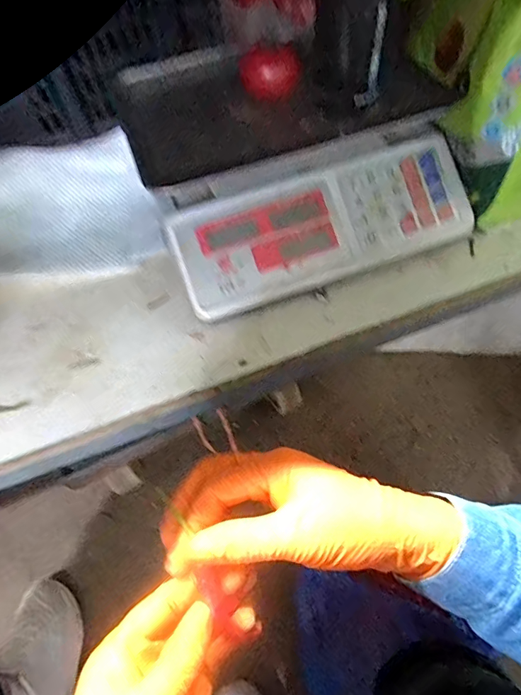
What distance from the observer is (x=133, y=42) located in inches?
19.84

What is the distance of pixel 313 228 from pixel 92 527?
66.0 cm

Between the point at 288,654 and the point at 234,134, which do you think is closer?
the point at 234,134

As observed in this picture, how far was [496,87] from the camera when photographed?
1.260 ft

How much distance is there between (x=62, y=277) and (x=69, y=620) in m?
0.543

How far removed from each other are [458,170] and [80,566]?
82.1 centimetres

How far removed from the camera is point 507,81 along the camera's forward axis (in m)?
0.379

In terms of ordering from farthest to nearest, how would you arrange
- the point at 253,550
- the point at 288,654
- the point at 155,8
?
the point at 288,654 > the point at 155,8 > the point at 253,550

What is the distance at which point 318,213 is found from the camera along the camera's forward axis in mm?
432

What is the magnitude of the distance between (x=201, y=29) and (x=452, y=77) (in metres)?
0.296

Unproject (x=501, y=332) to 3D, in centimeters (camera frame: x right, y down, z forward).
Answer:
(46.8, -3.0, 80.6)

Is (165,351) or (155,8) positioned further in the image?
(155,8)

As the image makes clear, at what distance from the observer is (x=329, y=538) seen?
214mm

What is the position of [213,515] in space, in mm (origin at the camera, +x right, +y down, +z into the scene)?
(-26, 94, 232)

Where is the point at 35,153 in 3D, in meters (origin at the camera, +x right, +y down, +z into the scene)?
(-0.301, -0.259, 0.554)

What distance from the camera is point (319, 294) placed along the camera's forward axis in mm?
447

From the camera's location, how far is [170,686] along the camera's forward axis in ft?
0.637

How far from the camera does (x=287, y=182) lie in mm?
438

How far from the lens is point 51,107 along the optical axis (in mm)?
529

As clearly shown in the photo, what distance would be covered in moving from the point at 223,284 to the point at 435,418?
0.592 m

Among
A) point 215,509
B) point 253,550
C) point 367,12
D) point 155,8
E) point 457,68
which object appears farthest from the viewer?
point 155,8

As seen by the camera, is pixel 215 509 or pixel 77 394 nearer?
pixel 215 509

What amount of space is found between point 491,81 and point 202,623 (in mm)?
492
